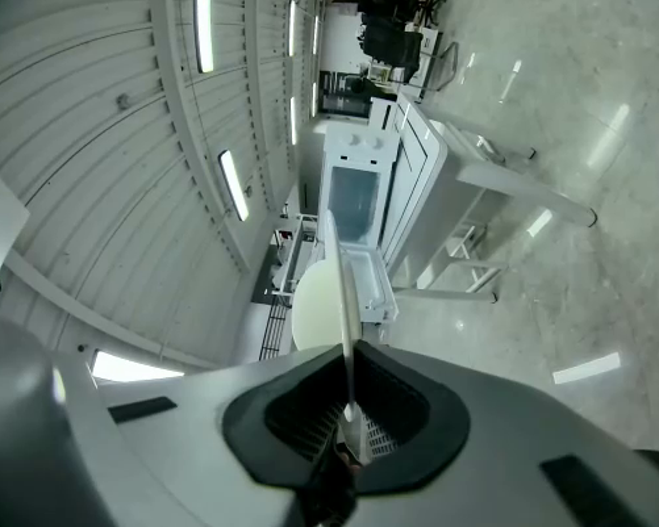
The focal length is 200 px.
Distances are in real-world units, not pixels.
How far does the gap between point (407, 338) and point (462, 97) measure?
2618 millimetres

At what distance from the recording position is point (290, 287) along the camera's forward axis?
11.973 feet

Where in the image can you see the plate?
(343,285)

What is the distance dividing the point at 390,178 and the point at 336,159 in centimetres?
20.2

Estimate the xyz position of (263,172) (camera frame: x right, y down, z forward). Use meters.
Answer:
(-1.480, -1.966, 4.054)

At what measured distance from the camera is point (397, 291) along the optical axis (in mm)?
950

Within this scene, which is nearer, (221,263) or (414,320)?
(414,320)

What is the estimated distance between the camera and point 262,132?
3386 millimetres

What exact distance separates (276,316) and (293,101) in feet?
15.51

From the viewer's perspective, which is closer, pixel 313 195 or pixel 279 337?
pixel 279 337

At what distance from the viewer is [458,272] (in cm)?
129.2

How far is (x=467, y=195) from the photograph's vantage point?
463 millimetres

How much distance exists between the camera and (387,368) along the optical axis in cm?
8.0

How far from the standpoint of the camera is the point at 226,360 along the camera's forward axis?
3.56 metres

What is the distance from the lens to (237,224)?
3468 millimetres

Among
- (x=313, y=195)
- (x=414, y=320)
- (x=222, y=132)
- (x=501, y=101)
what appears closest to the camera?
(x=501, y=101)

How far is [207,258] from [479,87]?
12.517 ft

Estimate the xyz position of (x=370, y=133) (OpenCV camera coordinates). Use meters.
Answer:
(0.123, -0.418, 0.551)
